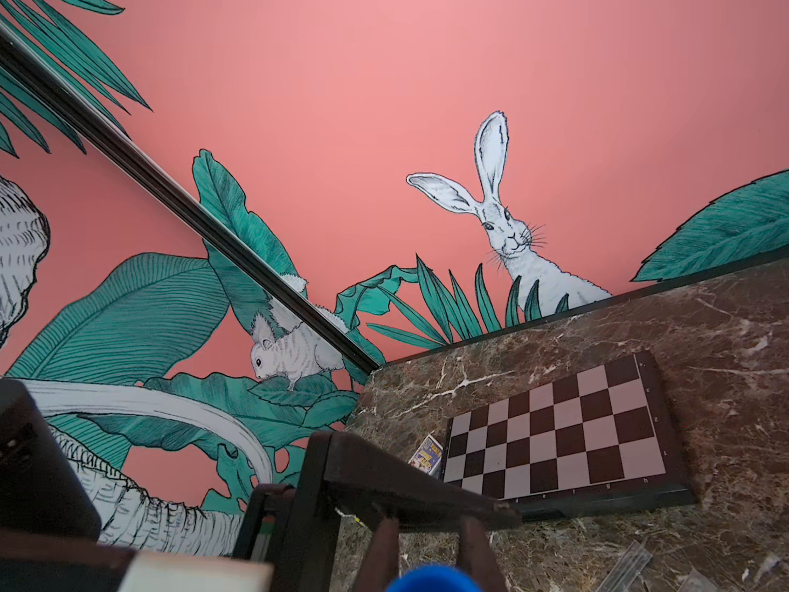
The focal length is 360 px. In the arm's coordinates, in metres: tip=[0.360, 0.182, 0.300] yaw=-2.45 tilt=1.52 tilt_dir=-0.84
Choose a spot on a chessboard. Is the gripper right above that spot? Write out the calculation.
Chessboard: at (567, 434)
Going straight down, the gripper lands: below the image
Gap right in the image ≈ -0.014 m
Gap up in the image ≈ 0.227 m
Image right, in the arm's axes = (cos(yaw), sin(yaw)) = (cos(-2.45), sin(-2.45)) = (-0.770, -0.638)
Image up, in the arm's axes = (-sin(yaw), cos(yaw)) = (0.638, -0.770)
Move = gap right × image right + gap up × image up = -0.014 × (-0.770, -0.638) + 0.227 × (0.638, -0.770) = (0.156, -0.166) m
Goal = tip + move = (0.360, 0.182) + (0.156, -0.166) = (0.516, 0.016) m
Length of the move = √(0.156² + (-0.166)²) = 0.228 m
Lined up (within 0.02 m)? 0.228 ≥ 0.02, so no
